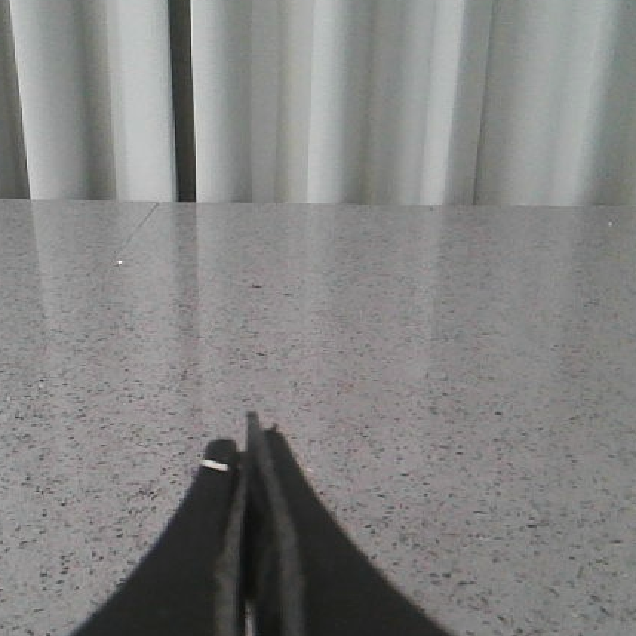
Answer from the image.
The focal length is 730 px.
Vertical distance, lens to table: 17.5 centimeters
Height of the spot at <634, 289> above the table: 0.0 centimeters
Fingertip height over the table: 10.4 centimeters
